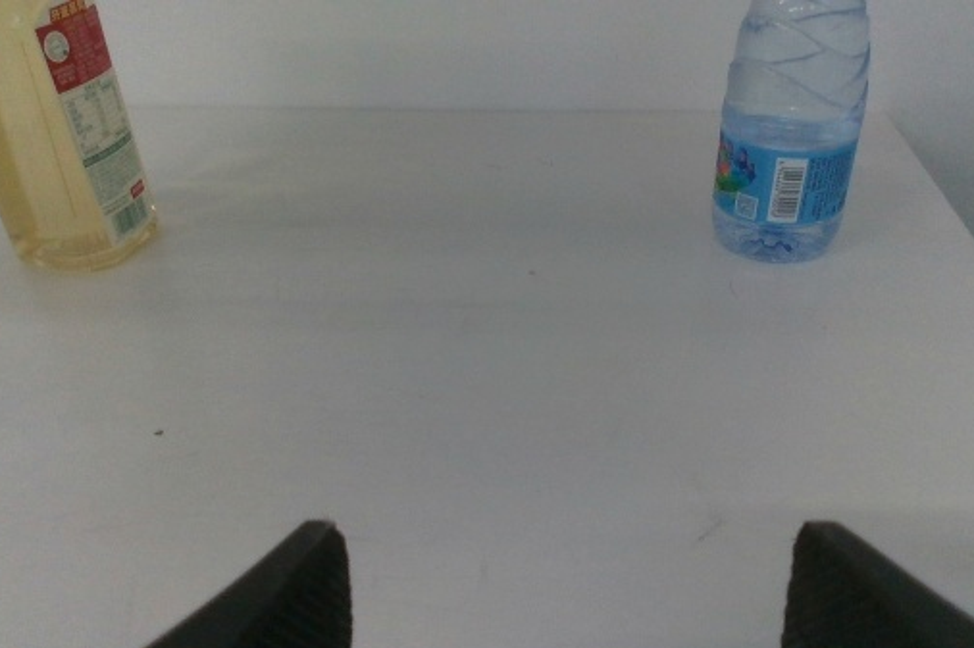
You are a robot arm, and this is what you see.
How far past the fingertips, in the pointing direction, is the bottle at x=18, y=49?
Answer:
Roughly 11.6 in.
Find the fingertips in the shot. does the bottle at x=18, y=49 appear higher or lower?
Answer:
In the shot, the bottle at x=18, y=49 appears higher than the fingertips.
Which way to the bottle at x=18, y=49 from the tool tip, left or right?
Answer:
Left, that's it.
